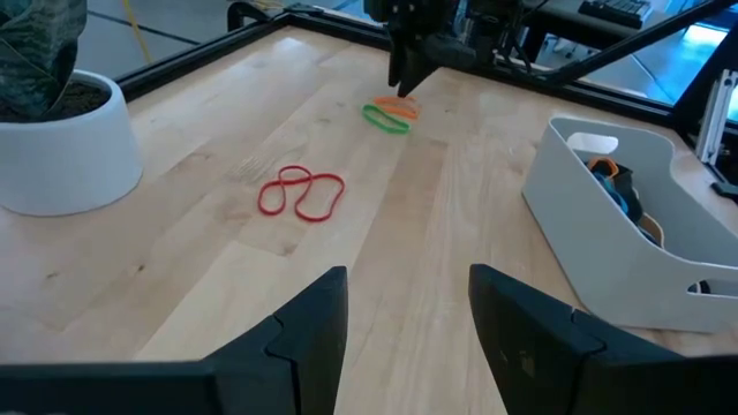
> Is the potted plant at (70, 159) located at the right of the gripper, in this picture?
nope
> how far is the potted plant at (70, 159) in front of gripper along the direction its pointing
15.0 cm
